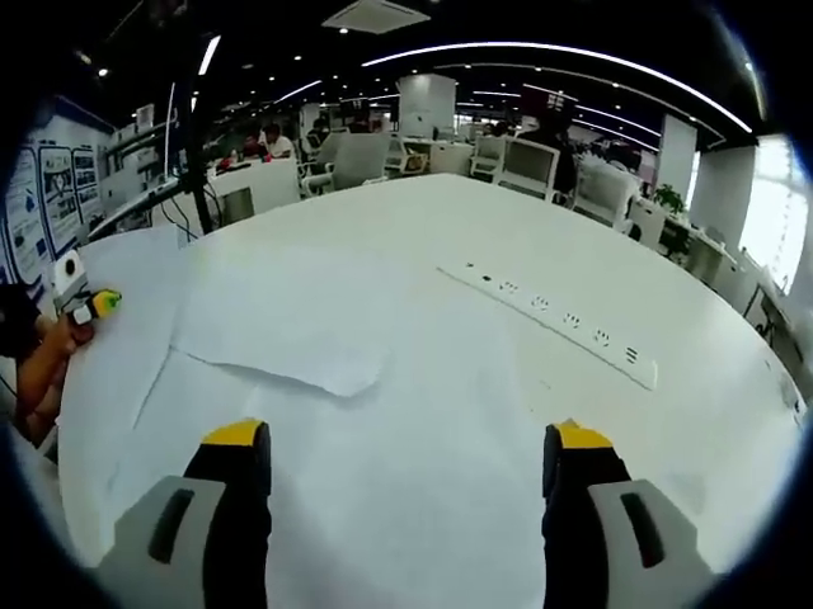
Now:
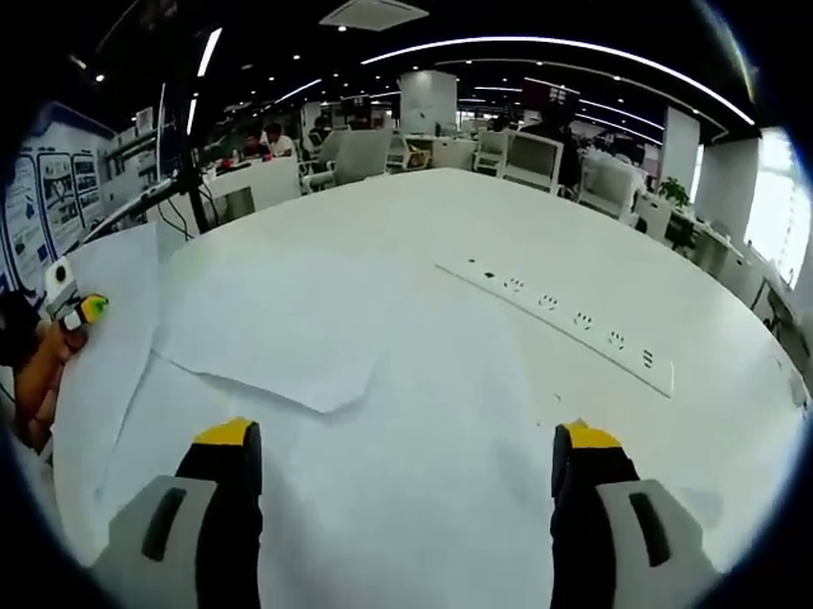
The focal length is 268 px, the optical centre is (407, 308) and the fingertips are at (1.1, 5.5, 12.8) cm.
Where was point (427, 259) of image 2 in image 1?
[426, 262]
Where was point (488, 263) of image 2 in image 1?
[485, 267]
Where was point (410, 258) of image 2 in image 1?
[412, 261]
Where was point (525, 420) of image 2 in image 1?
[518, 416]
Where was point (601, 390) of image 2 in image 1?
[587, 382]
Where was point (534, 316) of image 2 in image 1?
[526, 316]
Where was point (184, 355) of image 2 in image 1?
[200, 348]
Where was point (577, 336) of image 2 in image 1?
[566, 334]
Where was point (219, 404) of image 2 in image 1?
[239, 394]
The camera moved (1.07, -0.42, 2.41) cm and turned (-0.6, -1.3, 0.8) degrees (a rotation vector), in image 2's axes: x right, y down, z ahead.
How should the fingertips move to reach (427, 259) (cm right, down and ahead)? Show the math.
Same point in image 1: (426, 262)
Lens distortion: small
Corrected for the turn = (426, 262) rotated by (0.6, 1.3, -0.8) degrees = (431, 259)
Shift in x = 431 − 427 = 4 px, too small to triangulate
Depth by eye ≈ 31.4 cm
Right of the camera = (x − centre x) × depth / focal length = (427 − 407) × 31.4 / 268 = 2.3 cm
Down from the camera = (y − centre y) × depth / focal length = (259 − 308) × 31.4 / 268 = -5.7 cm
From the fingertips = (right, down, depth) − fingertips = (2.3, -5.7, 31.4) − (1.1, 5.5, 12.8) = (1.2, -11.2, 18.6) cm
Between the fingers? no
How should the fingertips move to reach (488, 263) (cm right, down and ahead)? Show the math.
Same point in image 1: (485, 267)
Lens distortion: small
Corrected for the turn = (485, 267) rotated by (0.6, 1.3, -0.8) degrees = (491, 263)
Shift in x = 491 − 488 = 3 px, too small to triangulate
Depth by eye ≈ 31.0 cm
Right of the camera ≈ 9.8 cm
Down from the camera ≈ -5.4 cm
From the fingertips = (right, down, depth) − fingertips = (9.8, -5.4, 31.0) − (1.1, 5.5, 12.8) = (8.7, -10.9, 18.2) cm
Between the fingers? no
